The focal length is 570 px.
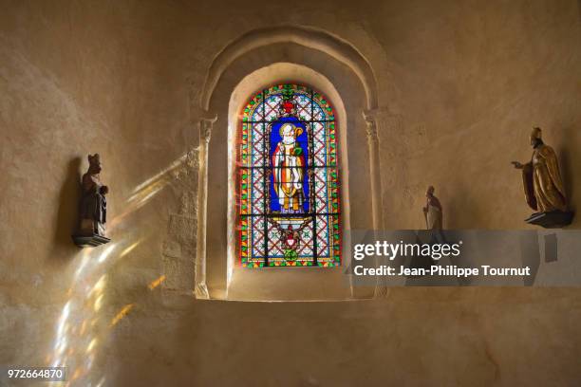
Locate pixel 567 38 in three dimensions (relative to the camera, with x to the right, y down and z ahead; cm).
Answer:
(217, -121, 444)

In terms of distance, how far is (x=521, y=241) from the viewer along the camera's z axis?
488 cm

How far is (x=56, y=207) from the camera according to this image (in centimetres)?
463

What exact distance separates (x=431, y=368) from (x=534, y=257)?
5.01 ft

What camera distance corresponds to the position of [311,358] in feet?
18.5

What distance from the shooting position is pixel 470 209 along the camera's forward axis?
18.5ft

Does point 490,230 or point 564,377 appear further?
point 490,230

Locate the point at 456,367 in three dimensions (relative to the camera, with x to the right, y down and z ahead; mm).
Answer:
(1580, 1661, 5406)

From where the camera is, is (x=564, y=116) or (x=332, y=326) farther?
(x=332, y=326)

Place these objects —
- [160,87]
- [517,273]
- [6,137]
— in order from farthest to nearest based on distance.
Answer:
[160,87] → [517,273] → [6,137]

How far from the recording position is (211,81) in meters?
6.75

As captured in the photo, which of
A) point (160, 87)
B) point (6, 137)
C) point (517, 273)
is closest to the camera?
point (6, 137)

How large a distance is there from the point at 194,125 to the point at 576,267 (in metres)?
4.18

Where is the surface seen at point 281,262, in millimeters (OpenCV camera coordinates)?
(-107, 819, 6742)

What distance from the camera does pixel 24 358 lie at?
4.14 m

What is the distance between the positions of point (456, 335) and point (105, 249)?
3499 mm

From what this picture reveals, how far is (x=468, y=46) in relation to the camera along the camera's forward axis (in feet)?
19.4

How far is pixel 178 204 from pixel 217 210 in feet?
1.54

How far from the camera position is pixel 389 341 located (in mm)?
5629

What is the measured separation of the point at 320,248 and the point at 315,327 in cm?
130

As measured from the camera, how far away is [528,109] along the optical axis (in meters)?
4.88

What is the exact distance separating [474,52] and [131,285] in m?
4.23

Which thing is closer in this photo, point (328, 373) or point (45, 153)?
point (45, 153)
